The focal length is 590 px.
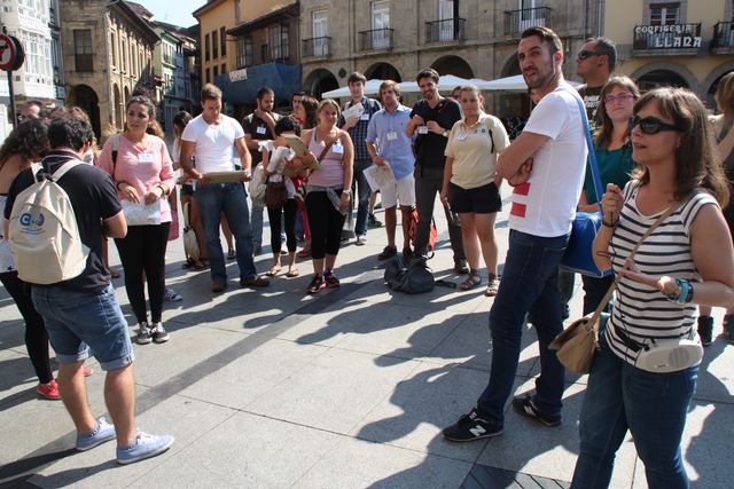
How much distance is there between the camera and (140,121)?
4457 millimetres

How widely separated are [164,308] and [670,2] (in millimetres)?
23551

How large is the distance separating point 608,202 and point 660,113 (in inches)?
13.7

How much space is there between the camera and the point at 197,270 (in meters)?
6.68

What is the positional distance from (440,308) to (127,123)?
9.55ft

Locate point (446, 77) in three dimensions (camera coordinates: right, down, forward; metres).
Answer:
(2.50, -5.25, 18.62)

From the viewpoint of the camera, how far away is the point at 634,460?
2.78m

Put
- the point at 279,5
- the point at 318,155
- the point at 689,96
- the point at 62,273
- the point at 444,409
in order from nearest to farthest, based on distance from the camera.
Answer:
the point at 689,96
the point at 62,273
the point at 444,409
the point at 318,155
the point at 279,5

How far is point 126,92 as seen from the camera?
4469cm

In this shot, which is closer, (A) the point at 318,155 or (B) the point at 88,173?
(B) the point at 88,173

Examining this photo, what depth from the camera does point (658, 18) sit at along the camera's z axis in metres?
22.7

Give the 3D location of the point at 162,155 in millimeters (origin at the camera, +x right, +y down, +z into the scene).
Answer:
(-1657, -724, 4805)

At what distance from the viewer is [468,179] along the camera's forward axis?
521 centimetres

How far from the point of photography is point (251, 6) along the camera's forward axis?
132 ft

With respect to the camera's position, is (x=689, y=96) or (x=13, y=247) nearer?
(x=689, y=96)

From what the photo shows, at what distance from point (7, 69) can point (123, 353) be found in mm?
7923

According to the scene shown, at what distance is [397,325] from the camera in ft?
15.5

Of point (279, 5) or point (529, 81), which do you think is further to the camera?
point (279, 5)

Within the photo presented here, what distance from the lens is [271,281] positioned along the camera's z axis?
242 inches

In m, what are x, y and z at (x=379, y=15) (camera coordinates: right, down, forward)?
(0.58, -11.02, 28.53)

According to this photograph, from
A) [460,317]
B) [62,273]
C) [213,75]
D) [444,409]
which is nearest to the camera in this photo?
[62,273]

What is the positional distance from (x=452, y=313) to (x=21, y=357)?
3.30 m

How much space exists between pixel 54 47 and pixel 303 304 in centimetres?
3838
